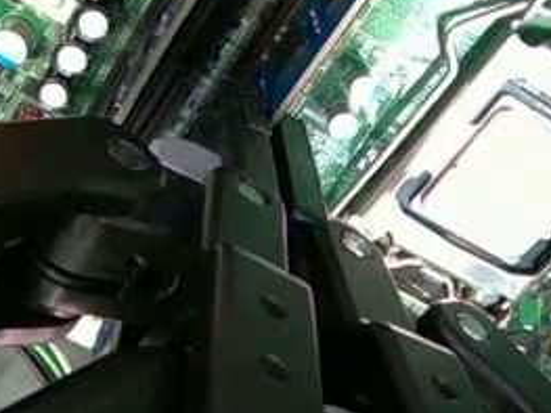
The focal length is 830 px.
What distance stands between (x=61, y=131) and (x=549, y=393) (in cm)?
7.7

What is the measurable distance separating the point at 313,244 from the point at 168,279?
2.8 cm

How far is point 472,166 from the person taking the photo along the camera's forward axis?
184mm

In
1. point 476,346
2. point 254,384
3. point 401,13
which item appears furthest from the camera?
point 401,13

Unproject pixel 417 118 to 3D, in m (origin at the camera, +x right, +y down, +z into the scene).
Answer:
(0.030, -0.019, 0.179)

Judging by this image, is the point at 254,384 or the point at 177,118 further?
the point at 177,118

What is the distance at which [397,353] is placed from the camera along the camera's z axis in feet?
0.335

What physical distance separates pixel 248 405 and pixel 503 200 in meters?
0.123

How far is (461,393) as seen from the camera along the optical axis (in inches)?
3.94

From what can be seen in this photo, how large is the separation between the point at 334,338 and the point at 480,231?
3.44 inches

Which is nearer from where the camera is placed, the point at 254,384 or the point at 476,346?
the point at 254,384

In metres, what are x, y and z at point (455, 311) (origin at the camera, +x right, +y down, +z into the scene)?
(0.027, 0.016, 0.131)

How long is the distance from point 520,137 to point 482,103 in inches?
0.45

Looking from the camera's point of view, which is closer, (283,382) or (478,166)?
(283,382)

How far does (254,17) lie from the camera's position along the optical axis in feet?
0.544

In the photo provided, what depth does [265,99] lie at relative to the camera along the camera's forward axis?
0.170m

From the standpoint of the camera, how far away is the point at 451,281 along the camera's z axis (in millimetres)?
202

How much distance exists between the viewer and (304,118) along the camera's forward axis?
0.598 ft

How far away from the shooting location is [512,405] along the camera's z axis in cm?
11.6

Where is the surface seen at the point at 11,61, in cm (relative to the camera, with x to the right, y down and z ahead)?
(-5.4, -3.0, 16.5)

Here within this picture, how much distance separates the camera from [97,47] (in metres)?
0.164

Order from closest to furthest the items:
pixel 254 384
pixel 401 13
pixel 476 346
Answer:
1. pixel 254 384
2. pixel 476 346
3. pixel 401 13

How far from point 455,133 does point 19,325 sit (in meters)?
0.107
